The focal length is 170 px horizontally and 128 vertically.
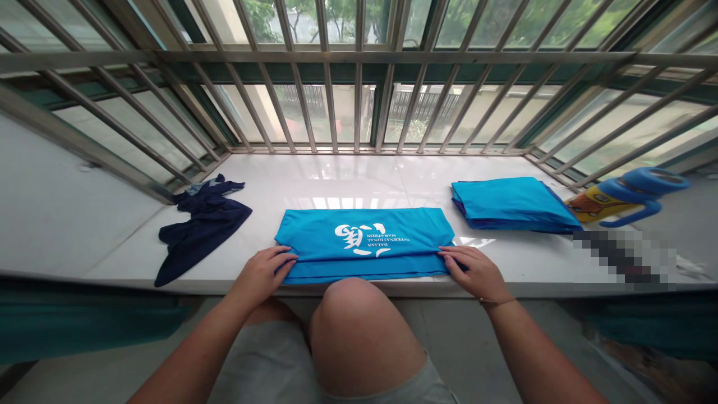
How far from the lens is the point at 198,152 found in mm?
709

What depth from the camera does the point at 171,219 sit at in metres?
0.545

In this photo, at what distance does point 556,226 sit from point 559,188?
0.375 meters

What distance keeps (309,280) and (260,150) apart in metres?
0.770

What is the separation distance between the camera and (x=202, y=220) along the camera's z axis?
502 millimetres

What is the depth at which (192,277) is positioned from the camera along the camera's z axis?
415 mm

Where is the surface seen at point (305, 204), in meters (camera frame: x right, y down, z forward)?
(-0.368, 0.085, 1.323)

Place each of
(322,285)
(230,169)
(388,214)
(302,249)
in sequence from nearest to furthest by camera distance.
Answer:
(322,285) → (302,249) → (388,214) → (230,169)

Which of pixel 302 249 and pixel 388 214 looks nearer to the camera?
pixel 302 249

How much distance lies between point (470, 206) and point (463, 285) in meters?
0.265

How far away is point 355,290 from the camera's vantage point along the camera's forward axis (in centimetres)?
32.3

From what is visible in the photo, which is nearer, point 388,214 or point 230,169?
point 388,214

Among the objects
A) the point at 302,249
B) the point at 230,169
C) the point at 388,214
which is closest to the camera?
the point at 302,249

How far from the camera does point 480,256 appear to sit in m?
0.387

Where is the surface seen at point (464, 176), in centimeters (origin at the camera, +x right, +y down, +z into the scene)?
(56.0, -13.1, 87.9)

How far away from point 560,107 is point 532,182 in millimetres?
469

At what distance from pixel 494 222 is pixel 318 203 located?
1043 mm

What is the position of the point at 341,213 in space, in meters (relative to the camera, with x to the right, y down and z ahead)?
(-0.038, 0.071, 0.534)

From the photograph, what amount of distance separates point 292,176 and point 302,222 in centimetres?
55.9

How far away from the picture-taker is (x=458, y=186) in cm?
61.2

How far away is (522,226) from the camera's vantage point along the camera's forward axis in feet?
1.579

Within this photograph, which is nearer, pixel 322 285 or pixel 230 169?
pixel 322 285

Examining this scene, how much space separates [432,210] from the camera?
0.549 metres
